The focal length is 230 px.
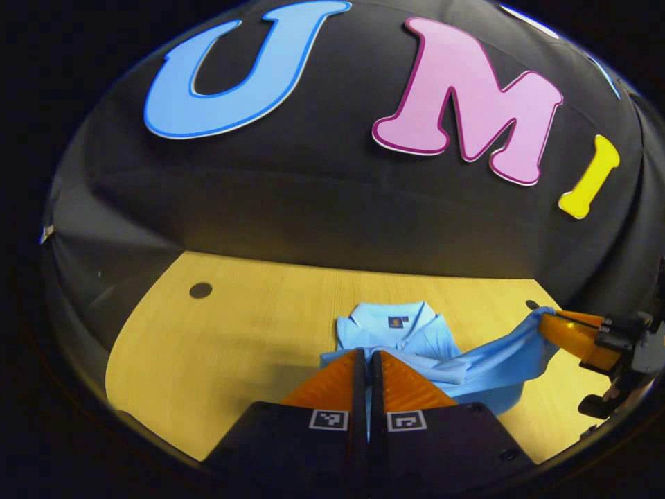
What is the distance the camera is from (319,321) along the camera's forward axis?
1.202 feet

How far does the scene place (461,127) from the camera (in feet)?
0.780

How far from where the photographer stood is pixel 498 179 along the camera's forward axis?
0.947 feet

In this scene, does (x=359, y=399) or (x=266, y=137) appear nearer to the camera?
(x=359, y=399)

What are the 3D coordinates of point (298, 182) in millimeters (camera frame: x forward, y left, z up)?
(323, 54, 113)

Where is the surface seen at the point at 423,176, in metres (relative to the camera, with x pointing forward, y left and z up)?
(0.304, -0.133, 0.128)

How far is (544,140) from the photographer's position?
214mm

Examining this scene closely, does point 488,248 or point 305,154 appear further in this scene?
point 488,248

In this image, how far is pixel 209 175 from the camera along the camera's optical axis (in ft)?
1.006

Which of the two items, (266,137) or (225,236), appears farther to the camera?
(225,236)

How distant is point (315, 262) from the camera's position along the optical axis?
1.546 ft

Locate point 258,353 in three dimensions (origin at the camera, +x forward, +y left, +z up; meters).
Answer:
(0.294, 0.120, -0.173)

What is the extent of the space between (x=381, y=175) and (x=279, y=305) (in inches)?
11.89

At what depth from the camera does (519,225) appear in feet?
1.160

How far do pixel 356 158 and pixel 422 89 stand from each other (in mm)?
150

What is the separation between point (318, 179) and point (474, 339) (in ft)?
1.371

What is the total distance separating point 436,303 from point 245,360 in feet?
1.260

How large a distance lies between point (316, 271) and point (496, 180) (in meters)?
0.417

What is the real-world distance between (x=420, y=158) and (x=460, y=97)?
0.433ft

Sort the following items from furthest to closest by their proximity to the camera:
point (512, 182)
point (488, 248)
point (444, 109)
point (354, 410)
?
point (488, 248) → point (512, 182) → point (444, 109) → point (354, 410)

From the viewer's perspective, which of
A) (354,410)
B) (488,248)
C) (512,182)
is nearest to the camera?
(354,410)

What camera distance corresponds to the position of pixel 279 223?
1.277 ft

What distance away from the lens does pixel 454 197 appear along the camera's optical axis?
1.066ft
